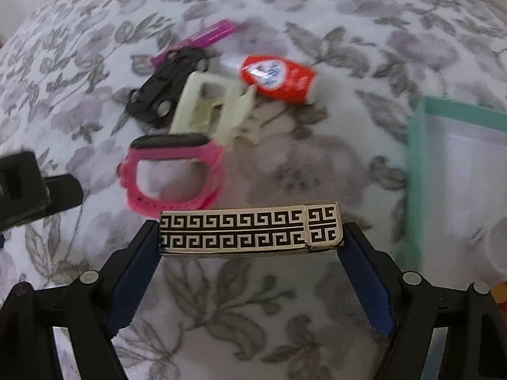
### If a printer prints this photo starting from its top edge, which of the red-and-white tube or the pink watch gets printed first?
The red-and-white tube.

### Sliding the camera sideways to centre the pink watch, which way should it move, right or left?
Left.

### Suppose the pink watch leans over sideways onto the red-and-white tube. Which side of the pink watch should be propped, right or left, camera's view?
Right.

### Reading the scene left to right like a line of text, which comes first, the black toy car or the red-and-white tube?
The black toy car.

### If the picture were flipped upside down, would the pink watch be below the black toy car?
No.

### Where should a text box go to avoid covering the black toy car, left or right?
Right.

